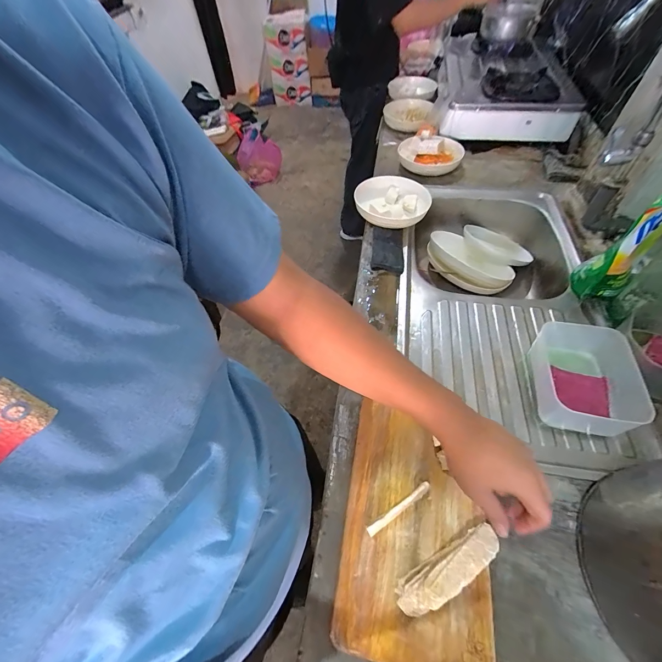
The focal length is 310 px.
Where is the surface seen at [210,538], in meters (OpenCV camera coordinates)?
(-0.086, 0.149, 0.226)

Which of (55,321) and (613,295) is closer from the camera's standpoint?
(55,321)

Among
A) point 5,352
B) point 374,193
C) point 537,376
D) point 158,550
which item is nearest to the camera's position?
point 5,352

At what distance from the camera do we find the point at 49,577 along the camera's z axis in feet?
0.51

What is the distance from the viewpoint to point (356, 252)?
202.5 cm

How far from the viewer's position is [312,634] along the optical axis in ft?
1.22

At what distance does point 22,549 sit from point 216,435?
11.4 cm

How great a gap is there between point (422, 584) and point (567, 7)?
202.2 cm

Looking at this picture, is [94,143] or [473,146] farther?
[473,146]

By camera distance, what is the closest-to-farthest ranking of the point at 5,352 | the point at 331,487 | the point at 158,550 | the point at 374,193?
the point at 5,352, the point at 158,550, the point at 331,487, the point at 374,193

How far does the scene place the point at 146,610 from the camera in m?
0.20

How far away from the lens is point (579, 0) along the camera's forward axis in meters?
1.21

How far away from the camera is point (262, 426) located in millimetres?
315

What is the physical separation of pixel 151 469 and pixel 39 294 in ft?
0.37

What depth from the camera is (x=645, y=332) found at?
567 millimetres

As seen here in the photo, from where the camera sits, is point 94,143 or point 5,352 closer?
point 5,352

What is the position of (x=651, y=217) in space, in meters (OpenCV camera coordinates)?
(0.501, -0.178, 0.493)

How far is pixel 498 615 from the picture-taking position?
373 millimetres

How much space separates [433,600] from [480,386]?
0.33 meters

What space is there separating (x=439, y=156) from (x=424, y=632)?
42.35 inches

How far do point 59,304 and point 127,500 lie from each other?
115mm

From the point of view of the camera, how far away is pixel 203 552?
0.23m

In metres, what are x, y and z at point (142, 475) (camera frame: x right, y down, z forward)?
(-0.110, 0.085, 0.185)
